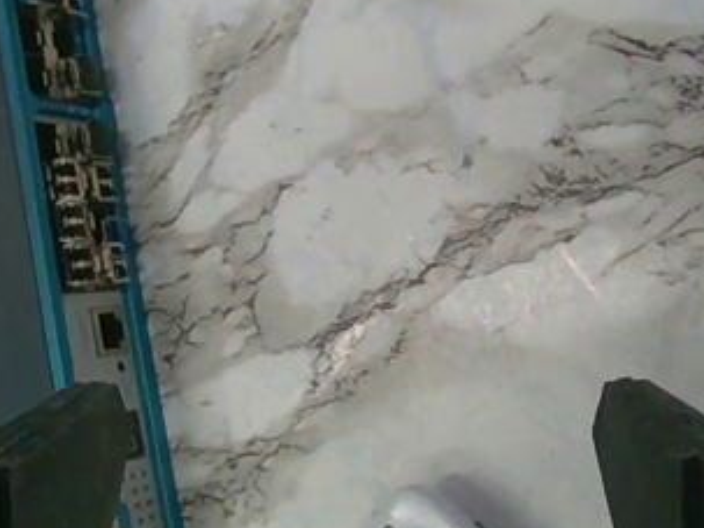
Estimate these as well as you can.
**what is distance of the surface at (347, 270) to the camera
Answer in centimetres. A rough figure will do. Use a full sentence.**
The camera is separated from the surface at (347, 270) by 28 centimeters.

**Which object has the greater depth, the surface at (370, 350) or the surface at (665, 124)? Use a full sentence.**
Depth comparison of the surface at (370, 350) and the surface at (665, 124): the farther is the surface at (370, 350).

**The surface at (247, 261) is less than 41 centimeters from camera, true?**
yes

